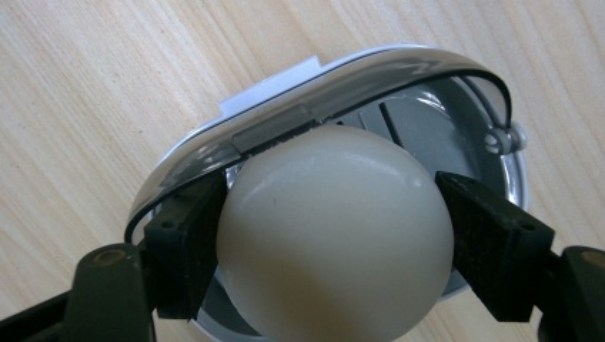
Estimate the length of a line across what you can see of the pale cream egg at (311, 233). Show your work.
Actual size ≈ 6.1 cm
Edges: (219, 233), (453, 233)
Size in pixels = 453 − 219 = 234 px
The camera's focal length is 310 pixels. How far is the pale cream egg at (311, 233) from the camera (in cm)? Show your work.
Depth = focal length × actual size ÷ size in pixels = 310 × 6.1 ÷ 234 = 8.1 cm
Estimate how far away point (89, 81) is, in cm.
14.5
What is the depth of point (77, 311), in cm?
5.0
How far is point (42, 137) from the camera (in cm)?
15.1
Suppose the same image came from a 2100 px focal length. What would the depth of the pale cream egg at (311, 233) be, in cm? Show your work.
Depth = focal length × actual size ÷ size in pixels = 2100 × 6.1 ÷ 234 = 54.7 cm
